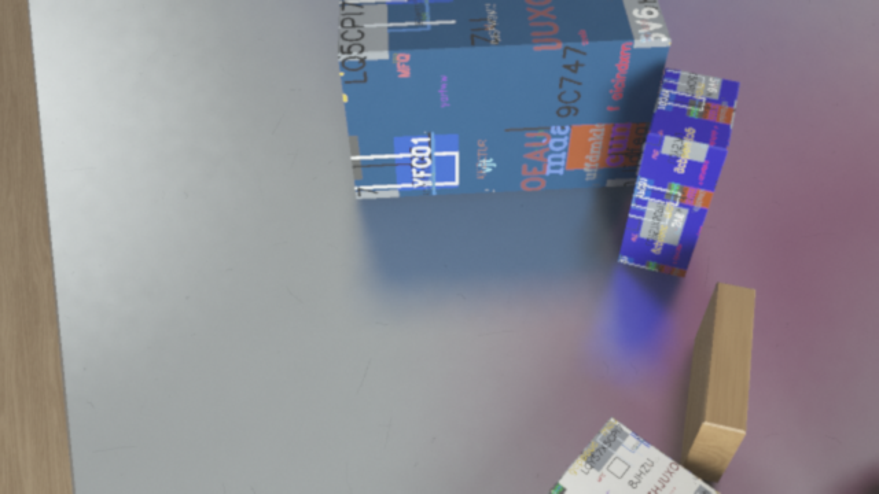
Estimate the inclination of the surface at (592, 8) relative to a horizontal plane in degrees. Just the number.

0

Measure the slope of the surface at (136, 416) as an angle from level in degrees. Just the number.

0

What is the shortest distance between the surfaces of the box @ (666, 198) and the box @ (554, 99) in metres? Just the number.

0.010

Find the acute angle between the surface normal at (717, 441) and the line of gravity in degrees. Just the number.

90

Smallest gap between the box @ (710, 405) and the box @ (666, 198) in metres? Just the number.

0.040

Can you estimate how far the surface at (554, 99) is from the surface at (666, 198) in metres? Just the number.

0.081

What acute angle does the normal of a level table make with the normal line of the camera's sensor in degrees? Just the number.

38

